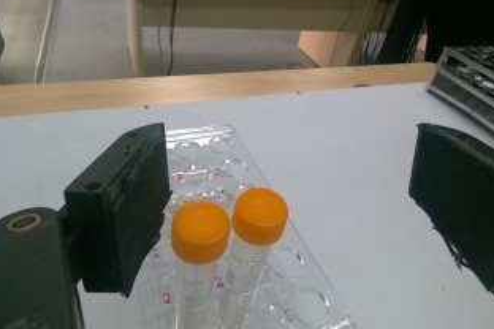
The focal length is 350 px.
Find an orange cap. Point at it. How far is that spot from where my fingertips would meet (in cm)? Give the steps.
Where the fingertips would meet: pixel (285, 145), depth ≈ 11.2 cm
Orange cap: pixel (200, 223), depth ≈ 12.1 cm
Forward = object depth - fingertip depth = 12.1 - 11.2 = 0.9 cm
Right of the fingertips ≈ -2.9 cm
Down from the fingertips ≈ 2.8 cm
Distance = √(forward² + right² + down²) = √(0.9² + (-2.9)² + 2.8²) = 4.1 cm
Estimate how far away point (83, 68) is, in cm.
174.7
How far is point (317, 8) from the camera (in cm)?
164.6
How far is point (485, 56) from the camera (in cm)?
49.4
